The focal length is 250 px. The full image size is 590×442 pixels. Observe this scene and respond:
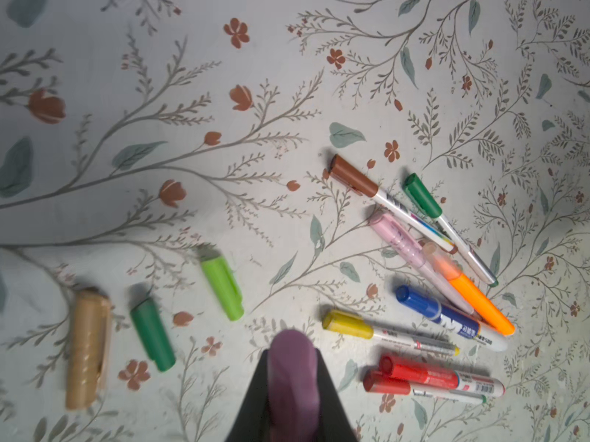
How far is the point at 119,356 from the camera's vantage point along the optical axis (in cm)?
14.5

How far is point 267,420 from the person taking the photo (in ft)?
0.21

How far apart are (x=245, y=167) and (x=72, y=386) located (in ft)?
0.49

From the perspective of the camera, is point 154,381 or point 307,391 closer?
point 307,391

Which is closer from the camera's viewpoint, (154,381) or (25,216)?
(25,216)

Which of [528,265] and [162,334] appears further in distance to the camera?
[528,265]

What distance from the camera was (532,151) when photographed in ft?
0.90

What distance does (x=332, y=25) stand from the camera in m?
0.19

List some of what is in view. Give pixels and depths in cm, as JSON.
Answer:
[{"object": "purple cap", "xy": [291, 344], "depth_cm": 6.9}]

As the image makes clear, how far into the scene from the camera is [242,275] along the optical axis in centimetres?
17.0

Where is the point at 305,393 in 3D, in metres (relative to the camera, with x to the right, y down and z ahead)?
(0.003, 0.041, 0.064)

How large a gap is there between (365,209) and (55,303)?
20.8cm

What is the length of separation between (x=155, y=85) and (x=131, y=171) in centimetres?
5.1

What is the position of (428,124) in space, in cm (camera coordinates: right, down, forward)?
(11.8, -8.0, 22.3)

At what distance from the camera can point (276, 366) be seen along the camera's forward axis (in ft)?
0.22

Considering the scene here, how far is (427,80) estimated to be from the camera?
0.724 ft

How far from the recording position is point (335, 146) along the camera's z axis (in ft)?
0.63

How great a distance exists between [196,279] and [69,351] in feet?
0.23
